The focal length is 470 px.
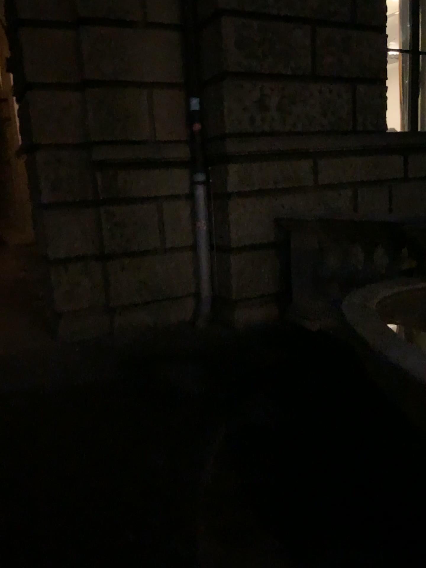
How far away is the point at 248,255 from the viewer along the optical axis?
14.8ft

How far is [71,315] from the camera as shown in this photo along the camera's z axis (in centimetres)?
454

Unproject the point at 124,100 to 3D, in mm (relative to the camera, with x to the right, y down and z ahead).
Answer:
(-795, -1611, 4293)

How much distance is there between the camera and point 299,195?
4664 millimetres

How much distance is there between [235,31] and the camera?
4168 millimetres

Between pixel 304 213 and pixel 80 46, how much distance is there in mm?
2533

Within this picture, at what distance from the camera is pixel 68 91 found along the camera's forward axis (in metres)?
4.16

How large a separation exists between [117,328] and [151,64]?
8.13 ft

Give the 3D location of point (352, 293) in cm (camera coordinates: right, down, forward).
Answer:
(73, 8, 247)

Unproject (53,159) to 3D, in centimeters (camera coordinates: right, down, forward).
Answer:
(-141, -105, 422)

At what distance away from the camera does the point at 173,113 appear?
4.46 meters

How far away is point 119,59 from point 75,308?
2.30 m

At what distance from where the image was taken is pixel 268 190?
4.53m

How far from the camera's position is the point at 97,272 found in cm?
452

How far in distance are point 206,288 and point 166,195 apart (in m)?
1.01

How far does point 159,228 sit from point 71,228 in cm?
83

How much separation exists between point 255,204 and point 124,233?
1.27 metres

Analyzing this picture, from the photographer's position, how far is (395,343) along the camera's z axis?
5.76ft
